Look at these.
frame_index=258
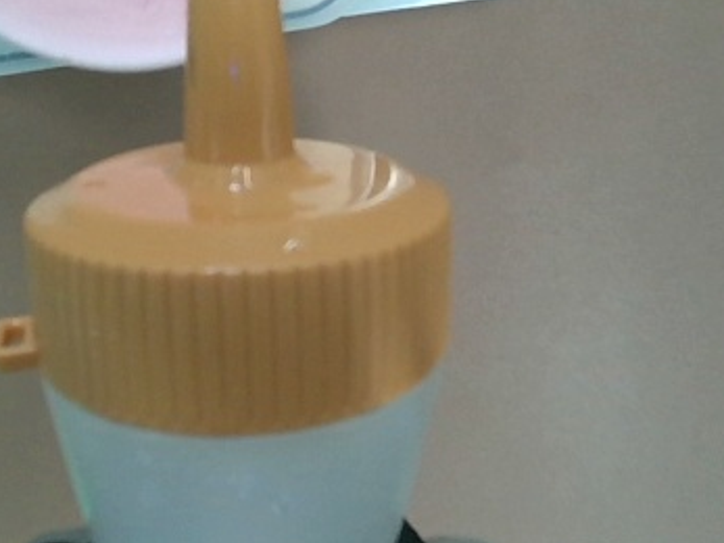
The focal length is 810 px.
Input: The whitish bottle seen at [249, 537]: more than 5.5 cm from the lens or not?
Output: yes
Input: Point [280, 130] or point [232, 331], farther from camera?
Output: point [280, 130]
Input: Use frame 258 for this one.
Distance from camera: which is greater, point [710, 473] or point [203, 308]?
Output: point [710, 473]
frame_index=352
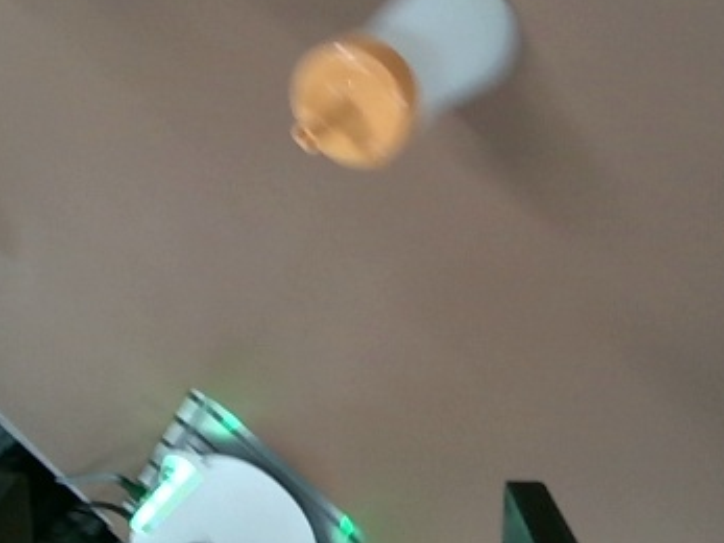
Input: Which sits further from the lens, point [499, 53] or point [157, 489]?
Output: point [157, 489]
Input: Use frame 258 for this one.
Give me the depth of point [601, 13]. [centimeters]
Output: about 25.4 cm
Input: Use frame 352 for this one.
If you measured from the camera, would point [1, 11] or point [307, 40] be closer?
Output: point [307, 40]
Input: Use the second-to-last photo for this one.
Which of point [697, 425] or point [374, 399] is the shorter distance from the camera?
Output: point [374, 399]
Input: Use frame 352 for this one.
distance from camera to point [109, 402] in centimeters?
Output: about 78.8 cm
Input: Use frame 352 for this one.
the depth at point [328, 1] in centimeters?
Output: about 50.1 cm
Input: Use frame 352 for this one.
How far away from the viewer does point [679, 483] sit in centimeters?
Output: about 54.7 cm
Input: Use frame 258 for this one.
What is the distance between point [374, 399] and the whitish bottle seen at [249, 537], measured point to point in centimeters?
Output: about 2.3 cm
